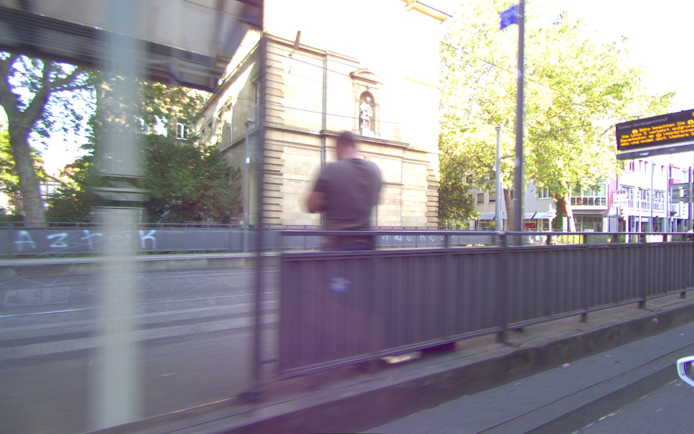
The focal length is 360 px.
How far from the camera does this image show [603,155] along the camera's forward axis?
30.4 metres

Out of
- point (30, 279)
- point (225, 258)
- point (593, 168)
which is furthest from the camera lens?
point (593, 168)

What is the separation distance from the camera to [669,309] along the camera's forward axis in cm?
481

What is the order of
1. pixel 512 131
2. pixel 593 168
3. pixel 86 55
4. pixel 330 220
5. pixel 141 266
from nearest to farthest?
pixel 86 55 < pixel 330 220 < pixel 512 131 < pixel 141 266 < pixel 593 168

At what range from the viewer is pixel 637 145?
7431 mm

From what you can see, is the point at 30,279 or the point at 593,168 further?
the point at 593,168

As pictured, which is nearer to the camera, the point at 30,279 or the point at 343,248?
the point at 343,248

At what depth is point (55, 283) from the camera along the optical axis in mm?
7203

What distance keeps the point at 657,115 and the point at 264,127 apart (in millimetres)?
8833

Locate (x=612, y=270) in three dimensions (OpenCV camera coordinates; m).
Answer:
(3.15, 0.58, 4.26)

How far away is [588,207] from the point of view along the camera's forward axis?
39296mm

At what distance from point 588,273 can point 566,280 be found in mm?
451

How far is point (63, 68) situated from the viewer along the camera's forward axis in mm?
1555

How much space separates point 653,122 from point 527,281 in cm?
658

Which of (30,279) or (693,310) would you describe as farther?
(30,279)

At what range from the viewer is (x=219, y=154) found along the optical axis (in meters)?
22.3

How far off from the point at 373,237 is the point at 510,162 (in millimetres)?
1981

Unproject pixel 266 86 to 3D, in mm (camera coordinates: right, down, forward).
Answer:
(-475, -725, 2028)

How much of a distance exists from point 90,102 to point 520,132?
351 centimetres

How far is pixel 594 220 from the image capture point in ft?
143

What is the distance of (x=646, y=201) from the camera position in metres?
44.3

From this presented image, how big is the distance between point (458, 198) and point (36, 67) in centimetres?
3858

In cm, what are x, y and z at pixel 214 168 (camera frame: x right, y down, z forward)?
(-859, -312, 2263)
